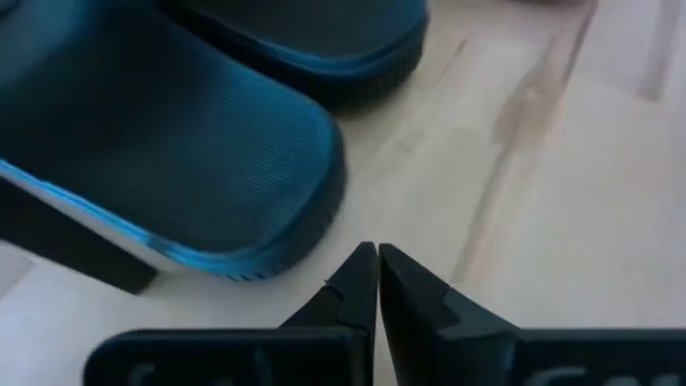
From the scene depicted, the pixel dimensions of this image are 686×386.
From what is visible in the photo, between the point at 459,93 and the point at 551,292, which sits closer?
the point at 551,292

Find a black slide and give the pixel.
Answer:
(193, 139)

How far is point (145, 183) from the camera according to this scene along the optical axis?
10.6cm

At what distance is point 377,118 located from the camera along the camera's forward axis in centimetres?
16.2

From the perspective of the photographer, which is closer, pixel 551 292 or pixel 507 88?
pixel 551 292

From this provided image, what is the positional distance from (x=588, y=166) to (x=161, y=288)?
0.185 m

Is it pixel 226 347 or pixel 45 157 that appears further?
pixel 45 157

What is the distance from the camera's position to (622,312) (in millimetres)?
128

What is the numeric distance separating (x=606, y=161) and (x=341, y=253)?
0.129 m

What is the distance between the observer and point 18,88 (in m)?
0.119

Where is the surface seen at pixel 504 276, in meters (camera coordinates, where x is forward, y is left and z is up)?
(0.132, -0.060, -0.030)

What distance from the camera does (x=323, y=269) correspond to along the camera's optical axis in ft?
0.428

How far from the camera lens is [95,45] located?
13.1 centimetres

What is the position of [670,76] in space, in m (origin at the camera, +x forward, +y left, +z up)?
(0.183, -0.172, 0.064)

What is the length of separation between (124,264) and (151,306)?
0.060ft

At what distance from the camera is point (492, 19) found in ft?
0.645

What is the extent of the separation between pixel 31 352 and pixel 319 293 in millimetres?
112

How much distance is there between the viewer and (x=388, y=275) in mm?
86
